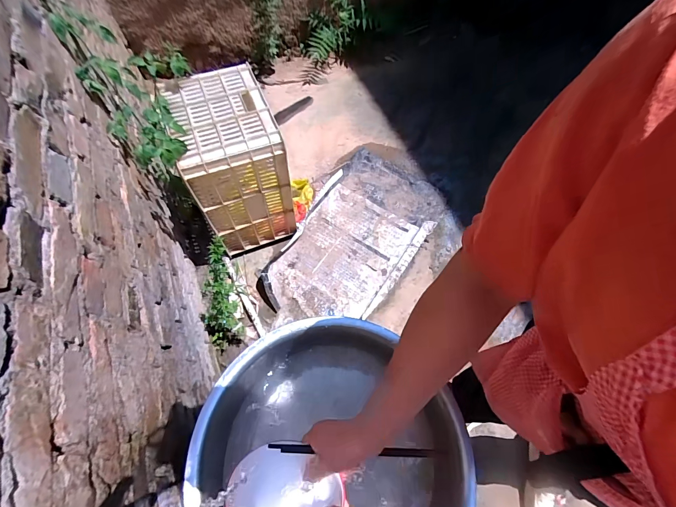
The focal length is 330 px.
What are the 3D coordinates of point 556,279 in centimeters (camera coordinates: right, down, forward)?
(17.4, 2.0, 26.0)

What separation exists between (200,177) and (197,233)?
18.79 inches

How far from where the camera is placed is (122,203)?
77.9 cm

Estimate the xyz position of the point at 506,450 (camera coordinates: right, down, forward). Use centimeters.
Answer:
(53.9, 62.9, 104.9)

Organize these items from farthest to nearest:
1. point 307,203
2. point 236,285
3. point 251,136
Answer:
point 307,203, point 236,285, point 251,136

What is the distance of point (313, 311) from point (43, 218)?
0.914 metres

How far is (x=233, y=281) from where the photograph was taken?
127.0cm

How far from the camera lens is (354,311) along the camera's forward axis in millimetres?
1274

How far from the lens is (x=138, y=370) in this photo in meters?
0.572

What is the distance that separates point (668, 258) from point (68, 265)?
2.116 feet

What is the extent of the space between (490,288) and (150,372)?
0.600 m

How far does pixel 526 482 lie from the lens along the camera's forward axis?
1.018 m

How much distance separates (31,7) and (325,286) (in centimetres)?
106.7

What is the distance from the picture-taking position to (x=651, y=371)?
0.201m

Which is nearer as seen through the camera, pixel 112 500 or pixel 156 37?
pixel 112 500

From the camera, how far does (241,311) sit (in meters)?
1.245

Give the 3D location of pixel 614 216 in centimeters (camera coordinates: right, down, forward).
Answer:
(16.6, -2.2, 19.7)

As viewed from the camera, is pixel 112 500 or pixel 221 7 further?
pixel 221 7

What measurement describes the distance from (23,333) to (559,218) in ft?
1.713

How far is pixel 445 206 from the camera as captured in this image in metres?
1.486

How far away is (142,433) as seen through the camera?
1.675 feet

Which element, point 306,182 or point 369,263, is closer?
point 369,263

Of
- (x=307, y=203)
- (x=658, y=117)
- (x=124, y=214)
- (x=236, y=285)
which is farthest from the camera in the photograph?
(x=307, y=203)
